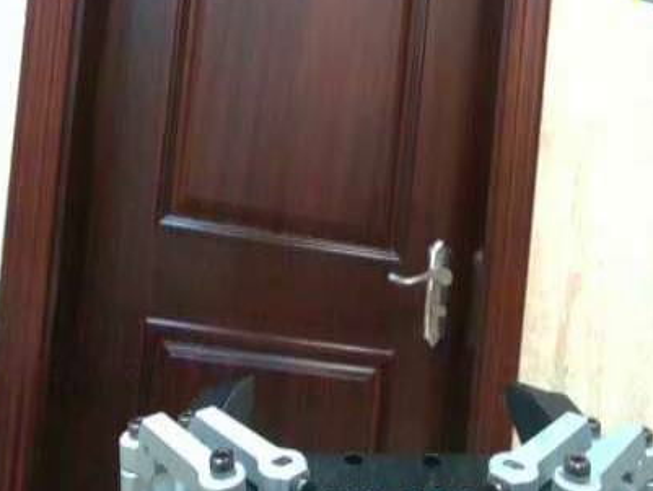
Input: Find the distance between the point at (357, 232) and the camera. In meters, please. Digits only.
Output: 0.971
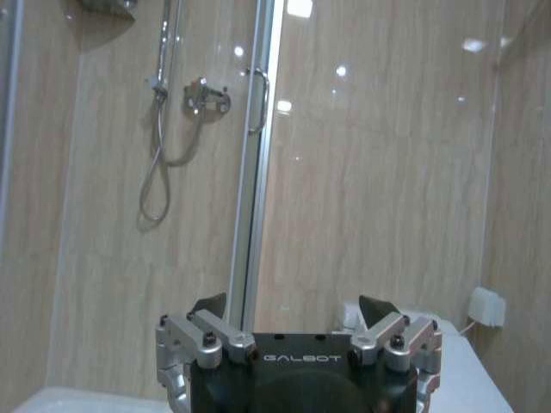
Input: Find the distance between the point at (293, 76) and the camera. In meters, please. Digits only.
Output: 1.297
